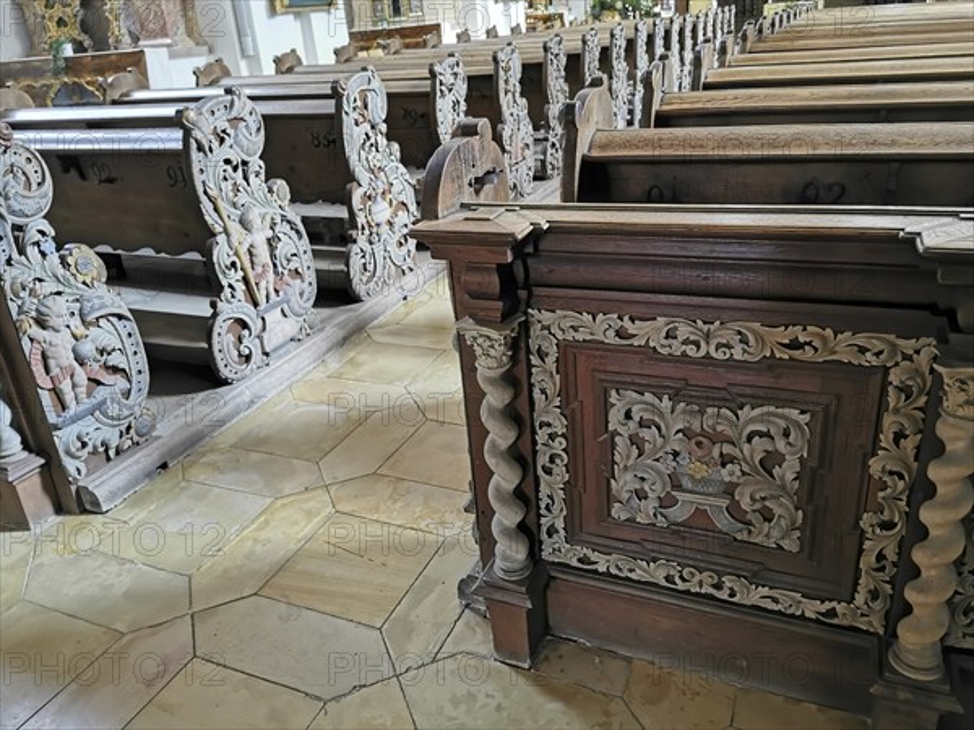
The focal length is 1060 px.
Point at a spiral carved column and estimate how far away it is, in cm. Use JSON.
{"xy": [500, 442], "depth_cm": 210.8}
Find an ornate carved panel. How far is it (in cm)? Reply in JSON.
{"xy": [711, 440], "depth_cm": 199.6}
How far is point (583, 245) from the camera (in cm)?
192.2
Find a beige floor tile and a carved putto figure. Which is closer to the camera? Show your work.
Beige floor tile: at (293, 646), depth ≈ 237.4 cm
Carved putto figure: at (57, 351), depth ≈ 283.6 cm
Compare the depths: 237.4 < 283.6
Closer: beige floor tile
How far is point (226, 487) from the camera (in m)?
3.019
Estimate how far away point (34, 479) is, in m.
2.868
